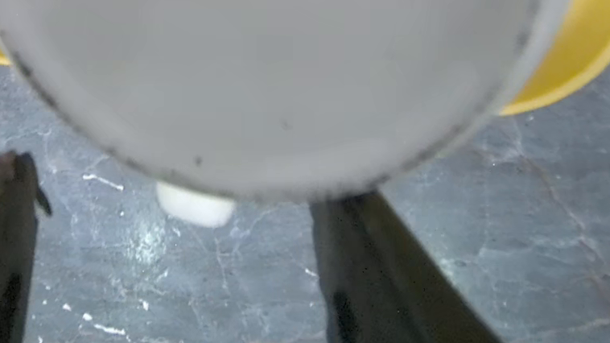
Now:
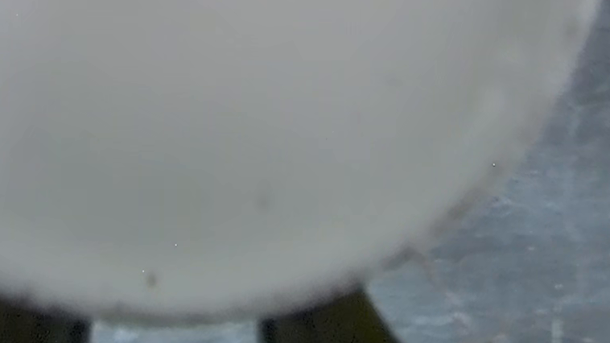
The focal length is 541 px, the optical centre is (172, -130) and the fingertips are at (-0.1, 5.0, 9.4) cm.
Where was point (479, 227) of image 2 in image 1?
[601, 142]
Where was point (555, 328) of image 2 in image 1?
out of view
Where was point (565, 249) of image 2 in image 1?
out of view
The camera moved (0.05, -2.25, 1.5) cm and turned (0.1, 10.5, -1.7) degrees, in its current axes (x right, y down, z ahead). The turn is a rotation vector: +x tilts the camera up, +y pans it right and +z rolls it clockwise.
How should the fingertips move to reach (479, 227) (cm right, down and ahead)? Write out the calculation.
Match in image 1: (601, 142)
Lens distortion: small
Without the rotation = (601, 142) rotated by (-0.1, -10.5, 1.7) degrees = (452, 122)
Parallax in y = 122 - 227 = -105 px
Pixels from centre = 122 - (-130) = 252 px
Depth = (focal length × move down - pixels from centre × move ahead) / parallax = (541 × (-2.25) - 252 × 1.5) / (-105) = (-1217.25 - 378) / (-105) = -1595.25 / (-105) = 15.2 cm
Right of the camera ≈ 8.6 cm
Down from the camera ≈ 9.4 cm
From the fingertips = (right, down, depth) - fingertips = (8.6, 9.4, 15.2) - (-0.1, 5.0, 9.4) = (8.7, 4.4, 5.8) cm
Between the fingers? no
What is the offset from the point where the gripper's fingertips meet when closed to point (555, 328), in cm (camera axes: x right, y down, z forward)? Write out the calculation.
Match in image 1: out of view, so can't triangulate
Estimated depth ≈ 17.2 cm
Right of the camera ≈ 12.2 cm
Down from the camera ≈ 13.7 cm
From the fingertips = (right, down, depth) - fingertips = (12.2, 13.7, 17.2) - (-0.1, 5.0, 9.4) = (12.3, 8.7, 7.8) cm
Between the fingers? no
